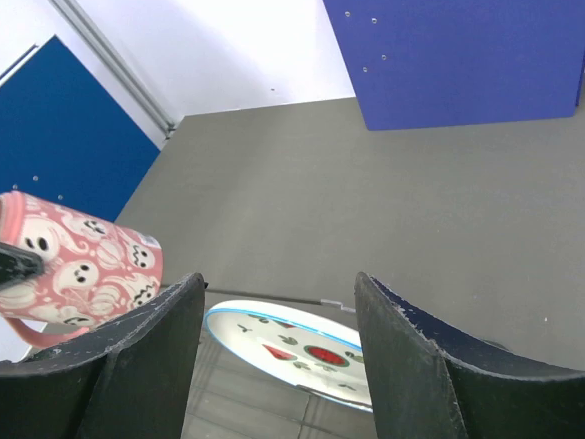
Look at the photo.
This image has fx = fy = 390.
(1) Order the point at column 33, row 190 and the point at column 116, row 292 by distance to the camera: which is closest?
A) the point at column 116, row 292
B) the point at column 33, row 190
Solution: A
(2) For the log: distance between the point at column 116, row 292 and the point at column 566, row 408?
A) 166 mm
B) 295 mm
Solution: B
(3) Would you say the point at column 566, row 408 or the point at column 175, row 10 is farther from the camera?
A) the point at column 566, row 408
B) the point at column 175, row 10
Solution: B
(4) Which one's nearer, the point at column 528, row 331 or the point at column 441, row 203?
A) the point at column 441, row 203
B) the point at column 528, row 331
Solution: B
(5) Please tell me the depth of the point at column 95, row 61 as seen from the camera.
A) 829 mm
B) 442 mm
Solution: A
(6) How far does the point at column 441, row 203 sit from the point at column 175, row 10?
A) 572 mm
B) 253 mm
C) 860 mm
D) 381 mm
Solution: A
